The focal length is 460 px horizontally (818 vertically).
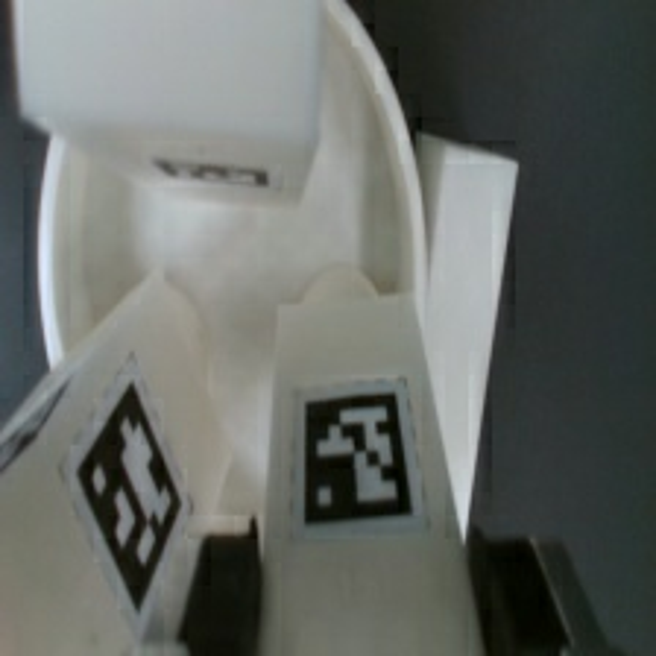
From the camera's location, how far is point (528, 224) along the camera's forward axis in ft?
0.538

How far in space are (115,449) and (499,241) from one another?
0.103 metres

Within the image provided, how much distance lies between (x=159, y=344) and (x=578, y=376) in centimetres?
14.9

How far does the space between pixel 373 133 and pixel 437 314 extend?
0.122ft

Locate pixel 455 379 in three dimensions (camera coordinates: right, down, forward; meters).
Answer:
(0.036, 0.009, 0.137)

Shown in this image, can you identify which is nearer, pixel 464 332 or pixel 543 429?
pixel 464 332

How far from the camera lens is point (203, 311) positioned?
149mm

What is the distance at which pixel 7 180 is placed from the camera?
142 mm

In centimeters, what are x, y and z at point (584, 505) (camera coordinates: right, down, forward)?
(10.0, 4.1, 18.6)

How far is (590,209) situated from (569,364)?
0.108 feet

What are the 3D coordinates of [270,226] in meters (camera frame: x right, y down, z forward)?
(-0.020, -0.017, 0.148)

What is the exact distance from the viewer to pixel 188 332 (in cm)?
14.1

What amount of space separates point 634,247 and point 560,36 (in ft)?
0.176

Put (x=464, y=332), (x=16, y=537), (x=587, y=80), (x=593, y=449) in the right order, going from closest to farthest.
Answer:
(x=16, y=537)
(x=464, y=332)
(x=587, y=80)
(x=593, y=449)

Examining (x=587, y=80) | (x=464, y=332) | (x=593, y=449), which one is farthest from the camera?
(x=593, y=449)

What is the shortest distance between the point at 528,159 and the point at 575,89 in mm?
20

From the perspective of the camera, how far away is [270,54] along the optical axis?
59 mm

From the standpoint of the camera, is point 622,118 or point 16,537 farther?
point 622,118

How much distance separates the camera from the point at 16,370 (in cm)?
15.2

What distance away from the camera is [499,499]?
18.1cm

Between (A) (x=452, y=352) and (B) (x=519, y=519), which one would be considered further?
(B) (x=519, y=519)

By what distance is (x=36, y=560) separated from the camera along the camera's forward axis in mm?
78

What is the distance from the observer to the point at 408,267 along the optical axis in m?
0.134
